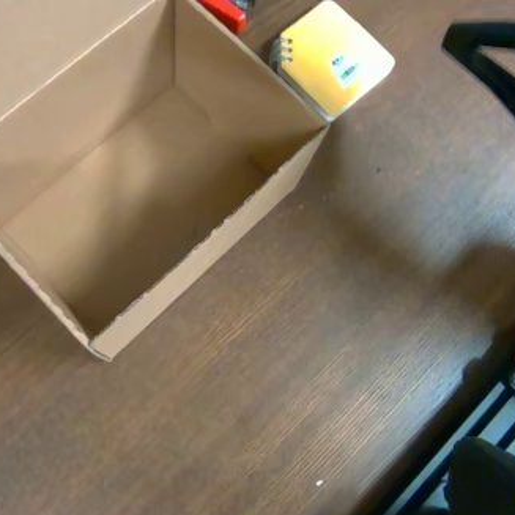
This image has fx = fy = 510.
In gripper terms, how much left/right and up/down until the tool tip points at the yellow notepad? Report lengths in metres. Answer: 0.103m right, 0.053m up
The yellow notepad — how far ahead of the fingertips along the approach axis? Report lengths in metres. Answer: Approximately 0.380m
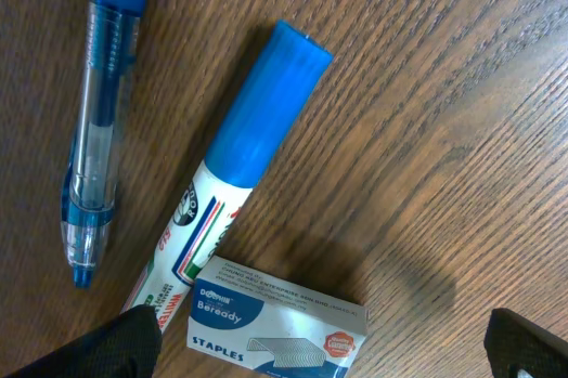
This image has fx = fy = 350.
In gripper terms, how much left/right and up/down until the tool tip points at the box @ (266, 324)? Report lengths in metres. Answer: 0.017m left, 0.006m down
The marker @ (289, 66) — how far ahead of the fingertips along the approach axis? Report lengths in metres. Answer: Approximately 0.008m
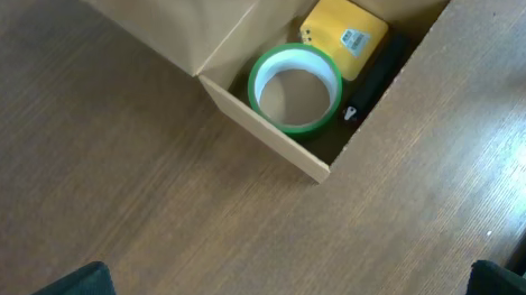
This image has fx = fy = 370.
The hollow green tape roll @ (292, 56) — how far ahead of the fingertips along the approach axis? Report lengths in metres. Answer: Approximately 0.306m
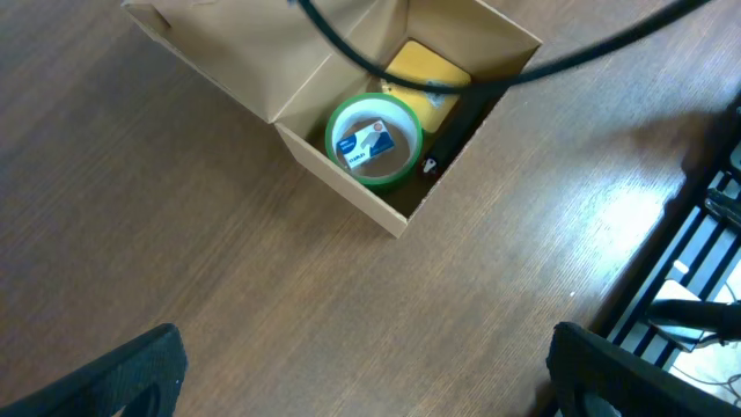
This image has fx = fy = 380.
The green tape roll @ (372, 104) — how far ahead of the fingertips along the approach axis? Report lengths in metres. Answer: Approximately 0.300m
